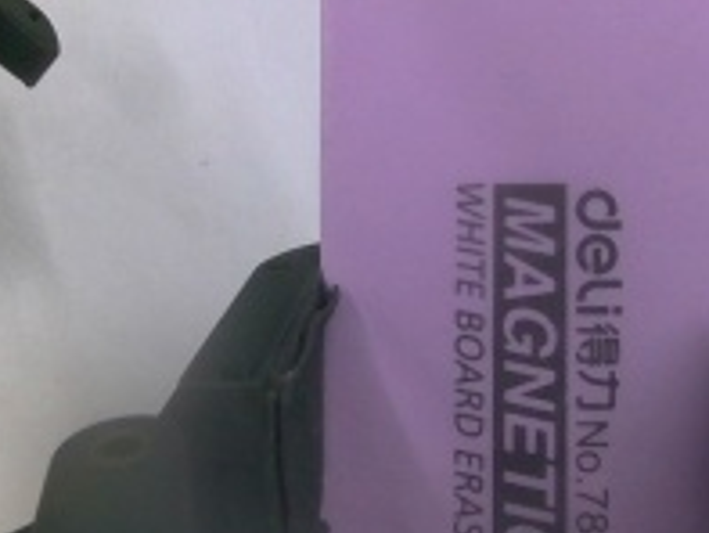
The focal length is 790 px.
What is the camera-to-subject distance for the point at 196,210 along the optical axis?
289 millimetres

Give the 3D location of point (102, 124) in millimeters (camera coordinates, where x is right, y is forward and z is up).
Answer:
(-91, 301, 53)

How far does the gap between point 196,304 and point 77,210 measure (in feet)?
0.176

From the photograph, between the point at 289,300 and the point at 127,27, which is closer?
the point at 289,300

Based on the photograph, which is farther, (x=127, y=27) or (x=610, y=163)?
(x=127, y=27)

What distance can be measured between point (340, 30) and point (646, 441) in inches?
2.31

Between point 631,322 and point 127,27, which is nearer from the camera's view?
point 631,322

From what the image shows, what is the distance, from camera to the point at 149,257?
27.6cm

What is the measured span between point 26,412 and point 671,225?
0.211 m

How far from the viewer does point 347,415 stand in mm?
91

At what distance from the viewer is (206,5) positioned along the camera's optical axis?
0.343 m

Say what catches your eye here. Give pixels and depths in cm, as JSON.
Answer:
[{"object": "purple whiteboard eraser", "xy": [530, 297], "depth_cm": 8.7}]

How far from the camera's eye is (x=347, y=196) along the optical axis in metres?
0.092

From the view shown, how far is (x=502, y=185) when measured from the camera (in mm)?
88

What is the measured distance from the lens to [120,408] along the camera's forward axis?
24.8 centimetres

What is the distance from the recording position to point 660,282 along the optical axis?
83 mm

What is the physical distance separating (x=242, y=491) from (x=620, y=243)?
0.155 ft

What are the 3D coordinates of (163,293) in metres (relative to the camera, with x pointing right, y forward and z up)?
(-0.062, 0.270, -0.009)
